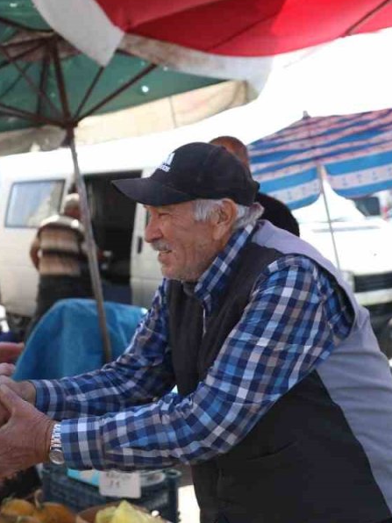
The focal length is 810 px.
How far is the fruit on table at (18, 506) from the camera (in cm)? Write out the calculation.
Endpoints: (1, 506), (35, 509)
True size: about 15.5 cm
Size in the image = sqrt((35 - 1)^2 + (509 - 506)^2) = 34 px
Depth = focal length * true size / size in the image = 810 * 15.5 / 34 = 369.3 cm
